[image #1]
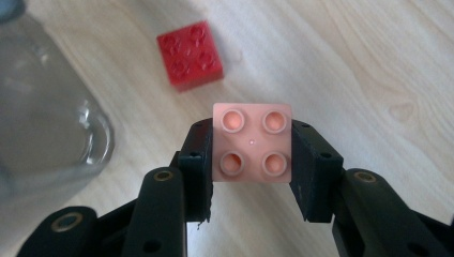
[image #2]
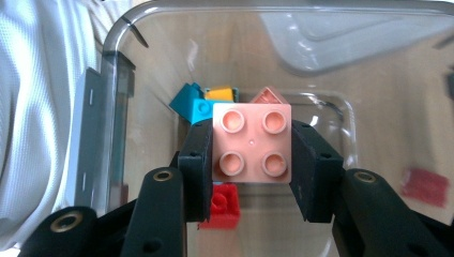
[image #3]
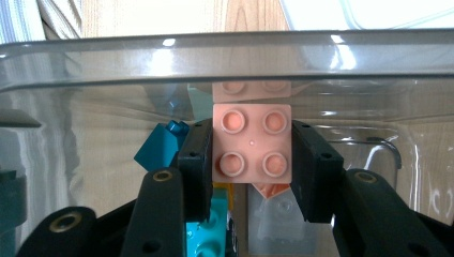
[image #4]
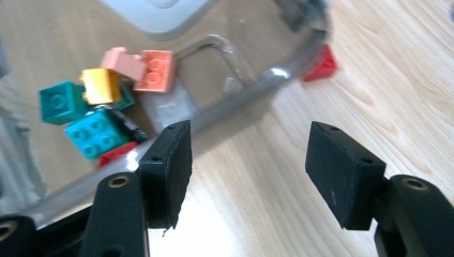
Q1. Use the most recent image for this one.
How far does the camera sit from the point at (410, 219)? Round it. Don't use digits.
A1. two inches

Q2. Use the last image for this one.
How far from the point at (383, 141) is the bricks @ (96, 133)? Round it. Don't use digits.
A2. eleven inches

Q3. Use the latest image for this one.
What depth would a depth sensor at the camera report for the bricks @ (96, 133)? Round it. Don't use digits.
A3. eight inches

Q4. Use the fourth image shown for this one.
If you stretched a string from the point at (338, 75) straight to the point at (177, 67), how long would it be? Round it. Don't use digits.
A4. seven inches

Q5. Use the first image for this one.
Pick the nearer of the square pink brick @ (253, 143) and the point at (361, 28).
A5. the square pink brick @ (253, 143)

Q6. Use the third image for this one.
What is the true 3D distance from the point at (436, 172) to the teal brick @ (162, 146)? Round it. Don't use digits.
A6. eight inches

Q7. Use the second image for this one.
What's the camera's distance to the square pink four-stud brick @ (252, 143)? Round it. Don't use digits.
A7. four inches

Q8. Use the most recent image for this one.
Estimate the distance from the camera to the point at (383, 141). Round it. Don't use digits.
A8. nine inches

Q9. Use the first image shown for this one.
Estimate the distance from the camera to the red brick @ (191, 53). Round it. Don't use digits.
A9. five inches

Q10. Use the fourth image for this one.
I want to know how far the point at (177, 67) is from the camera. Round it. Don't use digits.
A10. eleven inches

